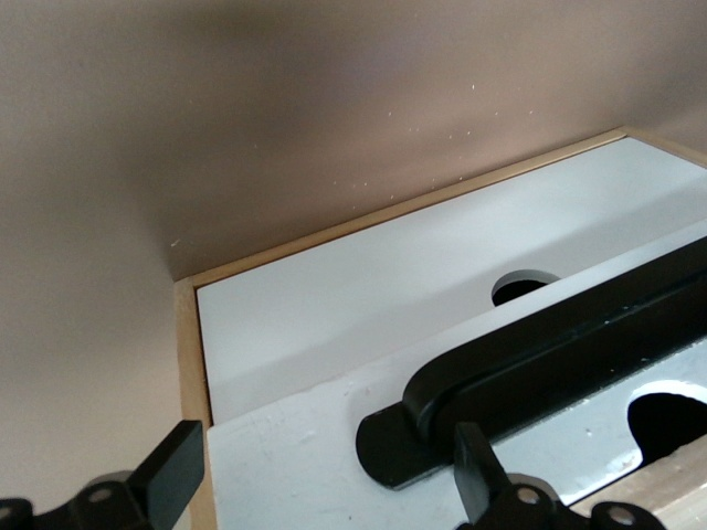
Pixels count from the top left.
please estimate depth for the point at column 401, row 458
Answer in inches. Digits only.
6.6
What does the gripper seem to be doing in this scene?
Reaching for the black handle
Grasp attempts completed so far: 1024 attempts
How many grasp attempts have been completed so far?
1024 attempts
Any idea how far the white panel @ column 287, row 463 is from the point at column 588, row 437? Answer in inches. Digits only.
4.8
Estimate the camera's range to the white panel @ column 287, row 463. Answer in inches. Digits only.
6.9
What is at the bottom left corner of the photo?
A black gripper finger
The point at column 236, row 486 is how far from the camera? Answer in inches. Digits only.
6.7
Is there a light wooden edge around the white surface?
Yes, there is
